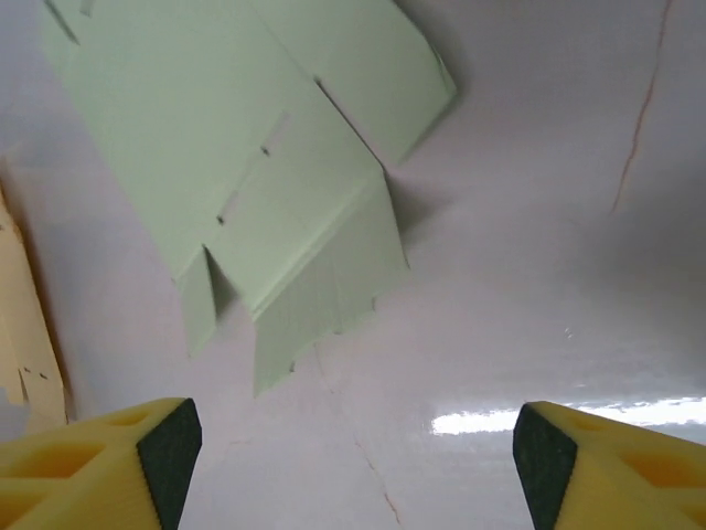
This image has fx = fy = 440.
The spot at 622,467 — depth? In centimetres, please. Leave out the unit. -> 6.4
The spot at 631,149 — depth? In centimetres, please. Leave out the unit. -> 10.5
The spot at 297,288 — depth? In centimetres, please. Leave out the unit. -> 18.3
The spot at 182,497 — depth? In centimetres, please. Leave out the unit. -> 8.8
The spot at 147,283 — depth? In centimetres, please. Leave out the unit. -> 25.7
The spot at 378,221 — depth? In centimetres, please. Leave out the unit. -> 15.2
